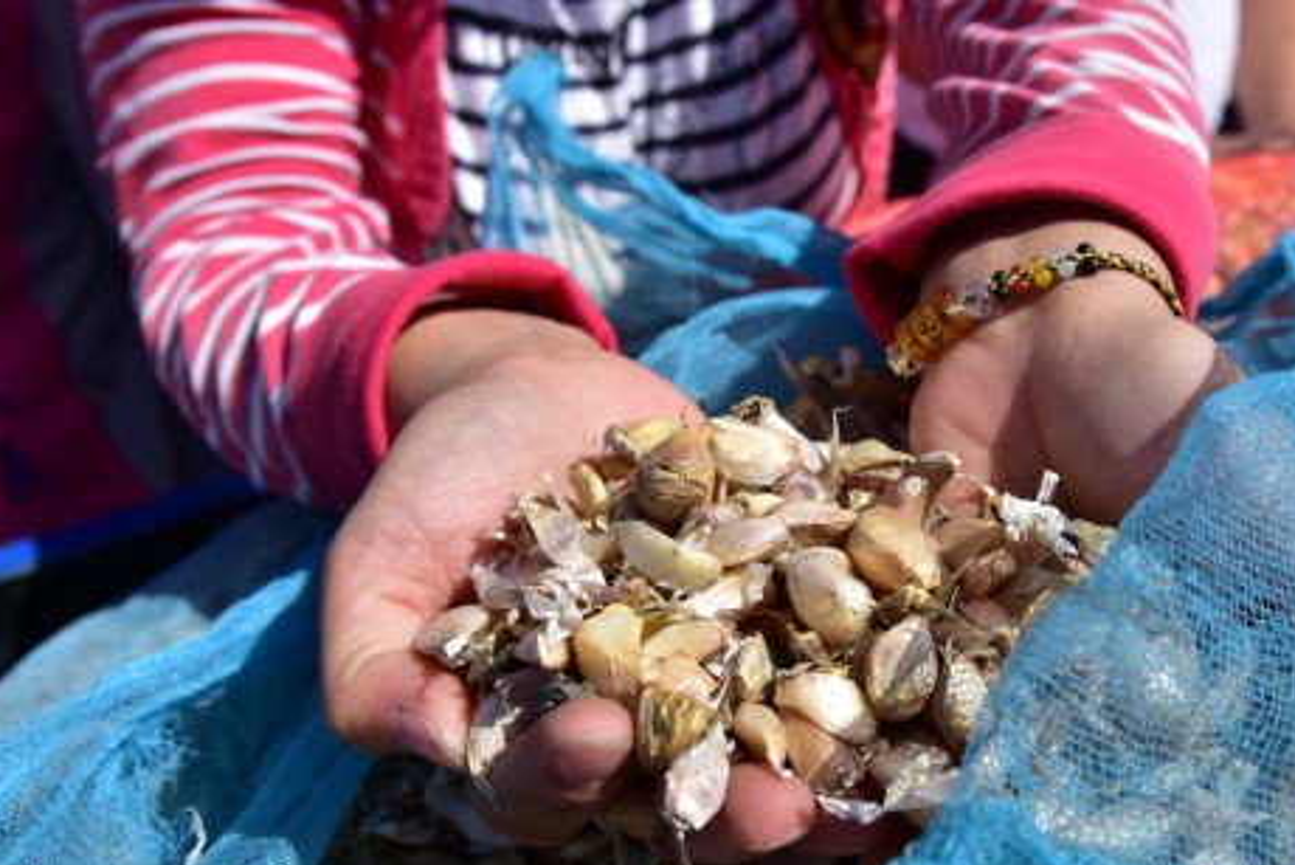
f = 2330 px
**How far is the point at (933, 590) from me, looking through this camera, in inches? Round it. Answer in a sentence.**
Measured from the camera, the point at (933, 590) is 17 in away.

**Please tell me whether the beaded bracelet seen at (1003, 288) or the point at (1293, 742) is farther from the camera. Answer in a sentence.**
Of the two, the beaded bracelet seen at (1003, 288) and the point at (1293, 742), the farther is the beaded bracelet seen at (1003, 288).

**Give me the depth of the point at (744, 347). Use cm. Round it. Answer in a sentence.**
The point at (744, 347) sits 57 cm from the camera.

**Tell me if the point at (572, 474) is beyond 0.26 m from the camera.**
Yes

